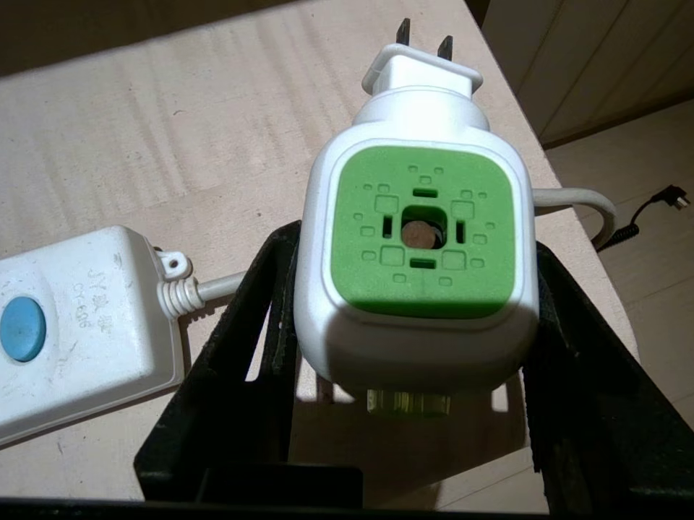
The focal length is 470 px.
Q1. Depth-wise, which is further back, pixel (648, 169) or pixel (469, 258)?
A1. Pixel (648, 169)

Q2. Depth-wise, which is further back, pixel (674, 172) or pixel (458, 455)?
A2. Pixel (674, 172)

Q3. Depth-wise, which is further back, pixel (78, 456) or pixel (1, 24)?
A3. Pixel (1, 24)

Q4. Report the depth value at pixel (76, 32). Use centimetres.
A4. 22.5 centimeters

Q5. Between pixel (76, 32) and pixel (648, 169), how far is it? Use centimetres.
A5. 121.8 centimeters

